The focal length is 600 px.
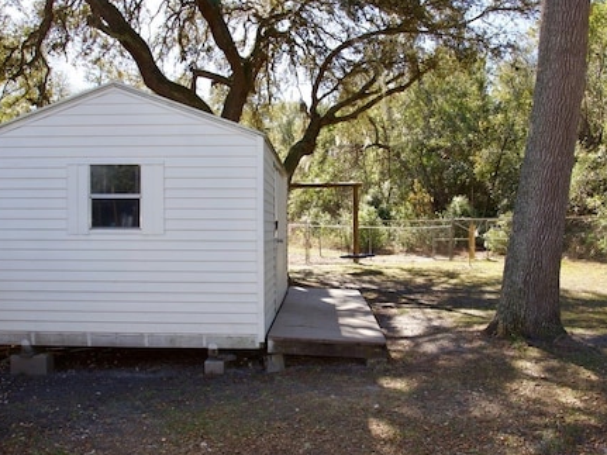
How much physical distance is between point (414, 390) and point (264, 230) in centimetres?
215

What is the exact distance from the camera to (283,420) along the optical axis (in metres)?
4.36

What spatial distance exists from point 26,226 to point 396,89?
28.7 feet

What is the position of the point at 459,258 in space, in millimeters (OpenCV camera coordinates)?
(4932, 981, 18740)

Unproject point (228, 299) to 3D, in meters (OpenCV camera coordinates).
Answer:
(-0.74, 0.71, 5.92)

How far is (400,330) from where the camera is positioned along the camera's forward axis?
778 cm

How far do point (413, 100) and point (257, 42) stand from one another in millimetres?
12527

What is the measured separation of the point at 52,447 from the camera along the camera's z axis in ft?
12.8

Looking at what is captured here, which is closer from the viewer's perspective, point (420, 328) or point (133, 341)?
point (133, 341)

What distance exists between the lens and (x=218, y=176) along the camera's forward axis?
234 inches

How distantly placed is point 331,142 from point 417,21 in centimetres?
1675

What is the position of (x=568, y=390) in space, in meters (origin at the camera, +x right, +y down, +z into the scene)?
(2.24, 1.38, 4.98)

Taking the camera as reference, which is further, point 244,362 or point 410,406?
point 244,362

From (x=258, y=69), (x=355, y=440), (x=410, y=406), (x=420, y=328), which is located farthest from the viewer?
(x=258, y=69)

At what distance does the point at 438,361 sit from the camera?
6.07 m

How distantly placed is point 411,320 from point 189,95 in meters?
5.58

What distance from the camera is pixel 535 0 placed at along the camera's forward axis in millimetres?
11202

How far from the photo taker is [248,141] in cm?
595

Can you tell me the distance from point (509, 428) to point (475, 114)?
2119cm

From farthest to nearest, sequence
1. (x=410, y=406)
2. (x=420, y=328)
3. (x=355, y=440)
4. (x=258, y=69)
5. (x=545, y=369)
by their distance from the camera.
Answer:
(x=258, y=69)
(x=420, y=328)
(x=545, y=369)
(x=410, y=406)
(x=355, y=440)

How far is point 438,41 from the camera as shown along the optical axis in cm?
1143

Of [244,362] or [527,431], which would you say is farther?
[244,362]

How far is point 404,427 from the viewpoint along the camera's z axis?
414cm
